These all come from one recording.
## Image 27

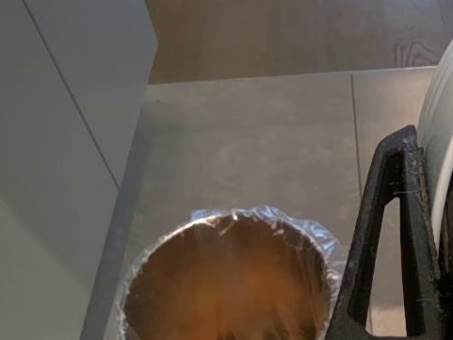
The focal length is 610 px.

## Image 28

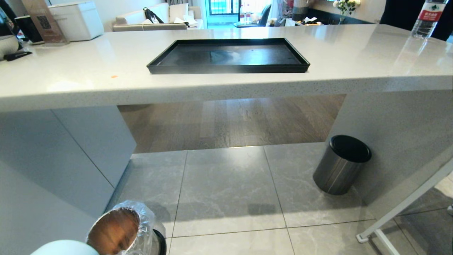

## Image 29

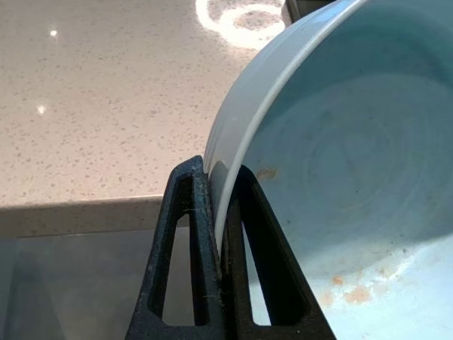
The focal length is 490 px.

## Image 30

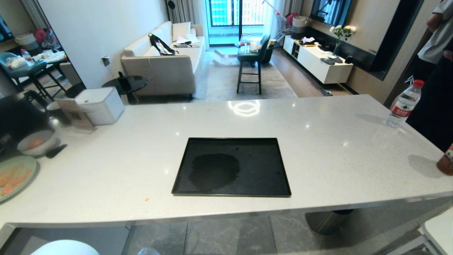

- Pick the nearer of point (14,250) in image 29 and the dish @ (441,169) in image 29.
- the dish @ (441,169) in image 29
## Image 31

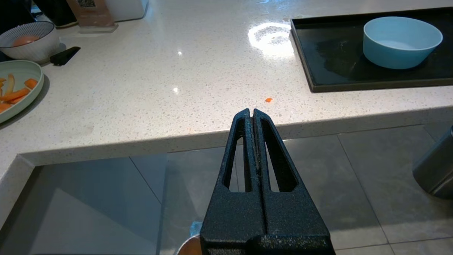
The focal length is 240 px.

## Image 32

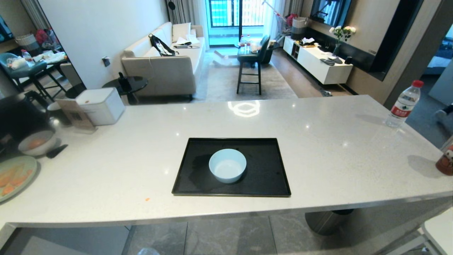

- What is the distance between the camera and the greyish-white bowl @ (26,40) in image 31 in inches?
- Its depth is about 21.6 inches.
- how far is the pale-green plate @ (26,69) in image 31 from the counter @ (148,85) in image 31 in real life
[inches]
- approx 10.6 inches
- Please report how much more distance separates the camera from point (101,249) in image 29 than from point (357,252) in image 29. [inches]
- I'd say 42.5 inches.
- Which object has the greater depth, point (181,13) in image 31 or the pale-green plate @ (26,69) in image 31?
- Farther: point (181,13) in image 31
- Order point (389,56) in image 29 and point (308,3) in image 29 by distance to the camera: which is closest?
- Pretty sure it's point (389,56) in image 29.
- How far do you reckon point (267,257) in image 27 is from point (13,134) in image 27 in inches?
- Close to 11.2 inches.
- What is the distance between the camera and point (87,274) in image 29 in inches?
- The depth is 49.5 inches.
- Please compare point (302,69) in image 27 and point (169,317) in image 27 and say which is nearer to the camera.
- It looks like point (169,317) in image 27 is nearer.
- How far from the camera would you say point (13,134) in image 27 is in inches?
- Around 27.1 inches.
